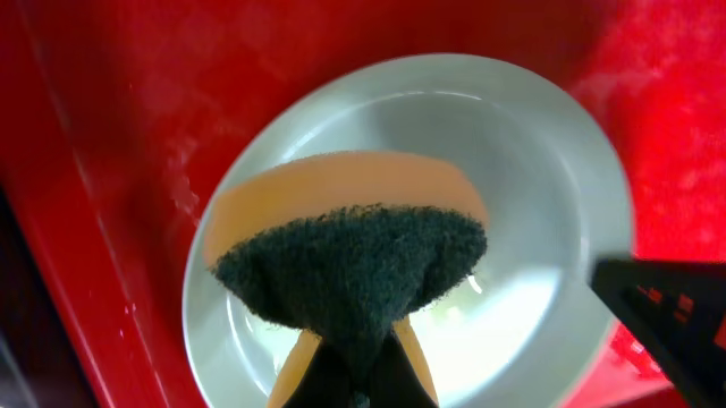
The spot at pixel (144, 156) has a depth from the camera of 127 mm.
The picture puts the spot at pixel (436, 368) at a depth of 178 mm.
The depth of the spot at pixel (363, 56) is 135 mm.
